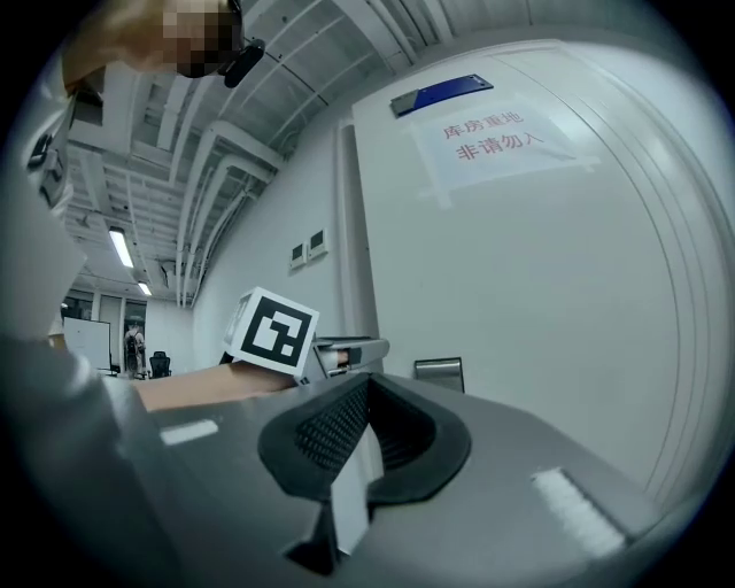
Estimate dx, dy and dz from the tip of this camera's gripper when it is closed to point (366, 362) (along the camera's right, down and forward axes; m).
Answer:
(0.001, 0.038, 0.099)

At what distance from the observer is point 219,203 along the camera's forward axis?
111.3 cm

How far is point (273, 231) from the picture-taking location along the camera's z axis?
0.74m

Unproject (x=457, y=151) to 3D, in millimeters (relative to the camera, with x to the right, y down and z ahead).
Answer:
(170, -272, 267)

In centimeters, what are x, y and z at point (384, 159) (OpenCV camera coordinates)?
(3.0, -30.6, 35.1)

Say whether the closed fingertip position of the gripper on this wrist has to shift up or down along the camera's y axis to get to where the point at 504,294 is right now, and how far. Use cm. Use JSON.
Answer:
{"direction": "up", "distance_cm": 4.5}

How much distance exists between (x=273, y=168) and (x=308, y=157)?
1.423ft

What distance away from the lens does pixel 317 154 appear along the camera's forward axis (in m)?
0.66

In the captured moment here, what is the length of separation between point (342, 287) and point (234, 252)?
1.24m

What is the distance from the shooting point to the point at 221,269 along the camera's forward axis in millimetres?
1342

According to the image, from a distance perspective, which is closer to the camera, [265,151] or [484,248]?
[484,248]

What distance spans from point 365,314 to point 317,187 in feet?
1.73

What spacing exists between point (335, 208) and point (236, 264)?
1009 mm

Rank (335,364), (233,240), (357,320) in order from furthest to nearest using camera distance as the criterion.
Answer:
(233,240) > (357,320) > (335,364)

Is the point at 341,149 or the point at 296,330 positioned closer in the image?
the point at 296,330

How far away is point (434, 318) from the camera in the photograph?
25.5 centimetres

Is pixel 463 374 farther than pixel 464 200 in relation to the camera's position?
No

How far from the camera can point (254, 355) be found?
11.7cm

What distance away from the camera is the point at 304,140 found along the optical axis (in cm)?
79.3

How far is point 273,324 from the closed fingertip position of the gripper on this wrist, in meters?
0.08

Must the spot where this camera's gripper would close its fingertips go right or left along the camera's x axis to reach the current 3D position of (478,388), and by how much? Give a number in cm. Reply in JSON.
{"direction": "right", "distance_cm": 16.0}

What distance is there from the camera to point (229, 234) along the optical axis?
1.36 metres

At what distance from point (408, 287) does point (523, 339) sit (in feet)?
0.62

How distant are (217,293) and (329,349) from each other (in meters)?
1.80

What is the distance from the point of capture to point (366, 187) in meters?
0.36

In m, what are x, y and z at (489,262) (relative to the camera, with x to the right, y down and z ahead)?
(0.174, -0.040, 0.226)

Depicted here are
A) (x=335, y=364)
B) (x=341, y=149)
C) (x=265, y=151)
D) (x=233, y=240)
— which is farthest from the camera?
(x=233, y=240)
